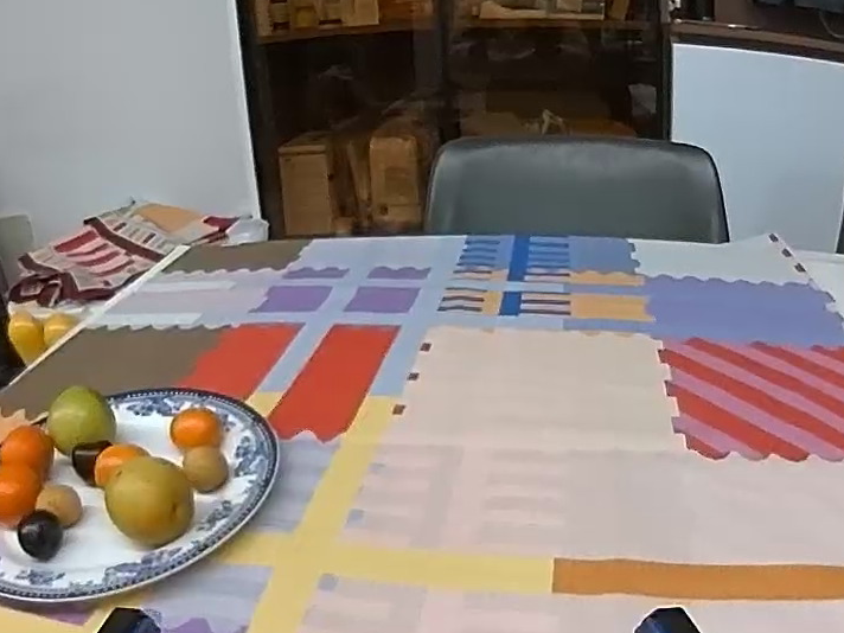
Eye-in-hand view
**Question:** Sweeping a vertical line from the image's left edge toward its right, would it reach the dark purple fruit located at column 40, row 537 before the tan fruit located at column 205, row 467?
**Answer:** Yes

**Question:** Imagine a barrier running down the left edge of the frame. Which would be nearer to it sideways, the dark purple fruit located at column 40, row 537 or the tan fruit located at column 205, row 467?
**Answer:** The dark purple fruit

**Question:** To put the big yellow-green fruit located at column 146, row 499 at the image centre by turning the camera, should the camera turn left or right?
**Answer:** Left

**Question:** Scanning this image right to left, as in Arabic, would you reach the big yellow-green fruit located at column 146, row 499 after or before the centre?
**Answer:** After

